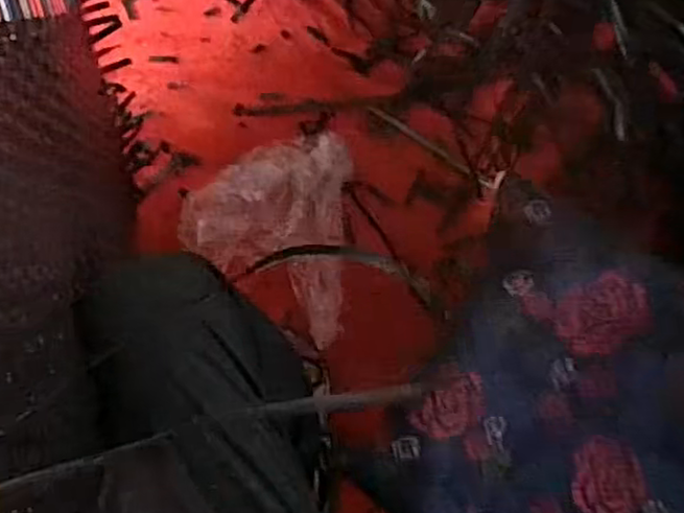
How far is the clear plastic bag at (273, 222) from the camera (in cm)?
85.2
